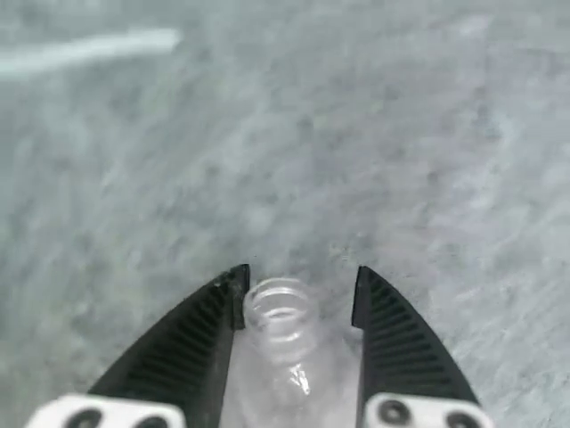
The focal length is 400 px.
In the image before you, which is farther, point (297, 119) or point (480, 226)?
point (480, 226)

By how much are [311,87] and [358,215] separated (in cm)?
4.4

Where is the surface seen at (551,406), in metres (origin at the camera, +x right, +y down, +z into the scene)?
(0.139, 0.103, 0.215)

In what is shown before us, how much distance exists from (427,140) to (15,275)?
0.126 meters

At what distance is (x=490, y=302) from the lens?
0.554 feet

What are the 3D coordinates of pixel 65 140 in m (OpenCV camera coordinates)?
(-0.056, -0.018, 0.098)

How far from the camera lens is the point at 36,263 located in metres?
0.106

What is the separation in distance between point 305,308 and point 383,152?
58 millimetres

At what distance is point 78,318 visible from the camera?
0.377ft

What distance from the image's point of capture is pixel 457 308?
16.3 cm

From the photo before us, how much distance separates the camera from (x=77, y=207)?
0.343ft

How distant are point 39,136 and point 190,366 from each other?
0.213ft

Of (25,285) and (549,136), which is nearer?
(25,285)

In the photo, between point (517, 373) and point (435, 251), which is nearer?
point (435, 251)

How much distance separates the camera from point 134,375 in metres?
0.084

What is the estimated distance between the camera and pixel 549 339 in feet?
0.630

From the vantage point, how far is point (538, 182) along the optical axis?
15.4 cm

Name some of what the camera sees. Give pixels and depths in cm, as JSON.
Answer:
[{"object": "uncapped bottle", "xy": [280, 313], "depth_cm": 13.0}]
